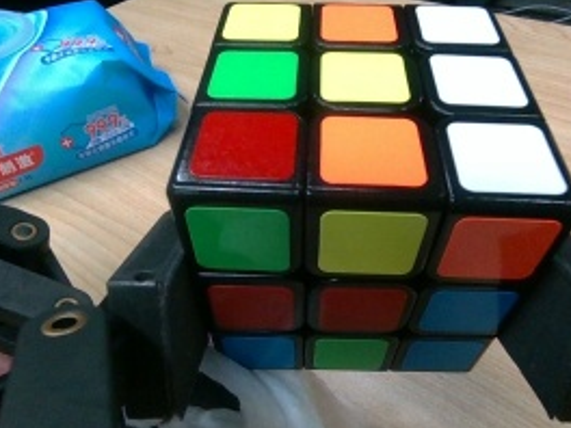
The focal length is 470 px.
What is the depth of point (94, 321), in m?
0.063
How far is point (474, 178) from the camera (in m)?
0.065
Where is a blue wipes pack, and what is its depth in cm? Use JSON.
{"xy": [18, 98], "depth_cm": 25.2}
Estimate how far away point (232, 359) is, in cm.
9.8
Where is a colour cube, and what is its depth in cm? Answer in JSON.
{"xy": [377, 202], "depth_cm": 6.4}
